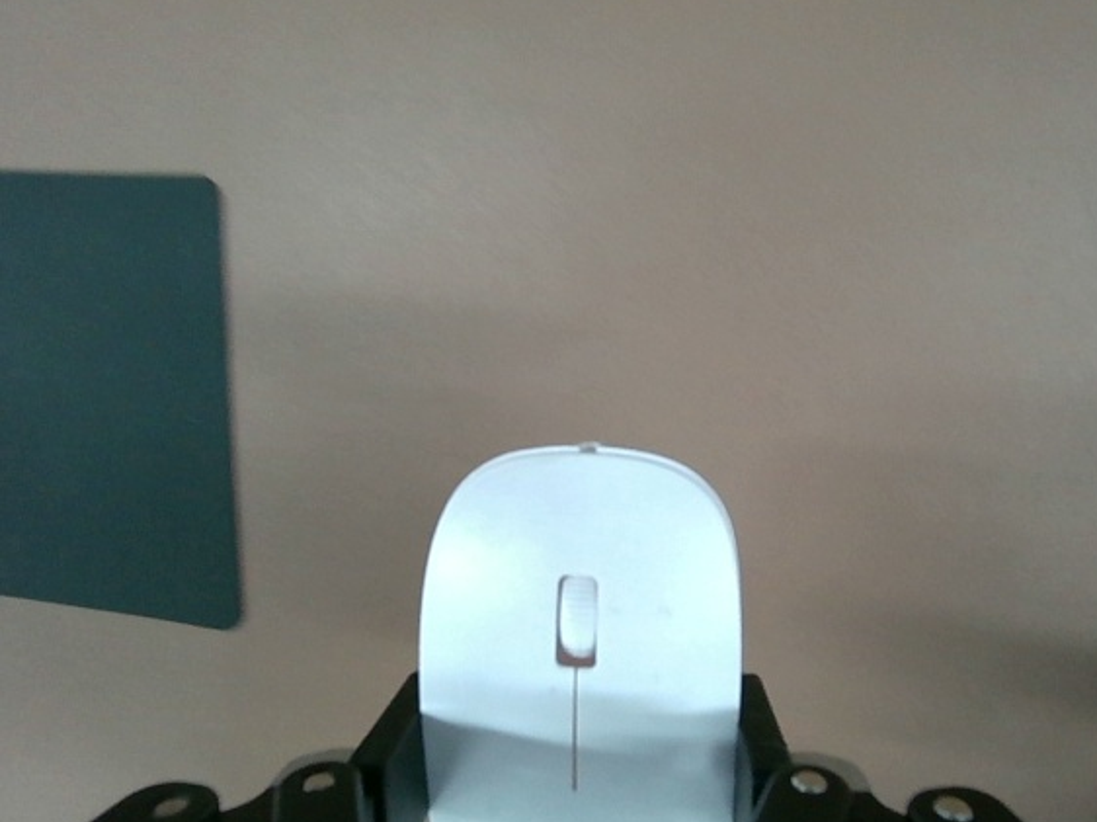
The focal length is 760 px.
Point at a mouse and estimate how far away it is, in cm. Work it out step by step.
Location: (578, 645)
Edges: (420, 676), (740, 676)
Apparent size = 740 - 420 = 320 px
Real size ~ 5.6 cm
Distance = focal length * real size / apparent size = 760 * 5.6 / 320 = 13.3 cm
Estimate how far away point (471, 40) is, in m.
0.29
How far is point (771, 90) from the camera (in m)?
0.27
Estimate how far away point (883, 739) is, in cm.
30.8
